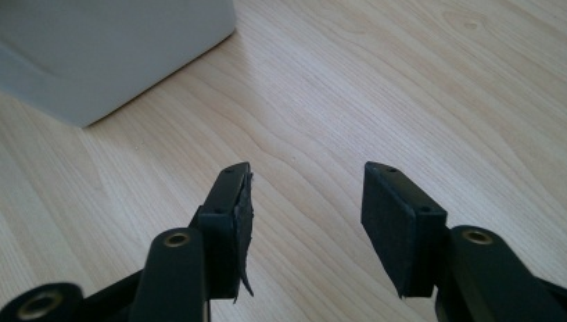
Okay, how far behind the surface at (305, 314) does the surface at (212, 143) sit? Measure in millimeters.
Answer: 41 millimetres
Compute the depth of the surface at (65, 170) in camera coordinates. Measure in millimeters.
Answer: 224 millimetres
Would you say the surface at (36, 129) or the box at (93, 45) is farther from the camera?
Answer: the surface at (36, 129)
